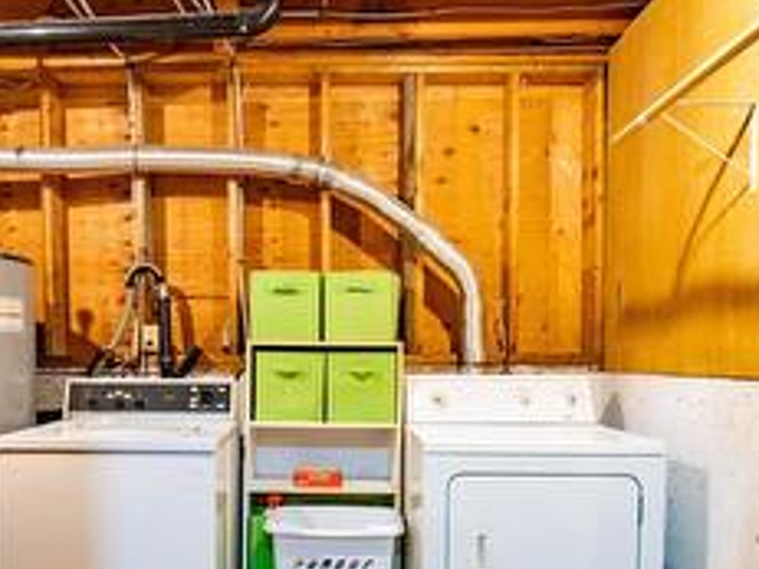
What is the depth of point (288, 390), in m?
2.76
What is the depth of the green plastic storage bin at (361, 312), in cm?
274.4
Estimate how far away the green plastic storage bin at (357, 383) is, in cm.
274.0
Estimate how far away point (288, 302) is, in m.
2.75
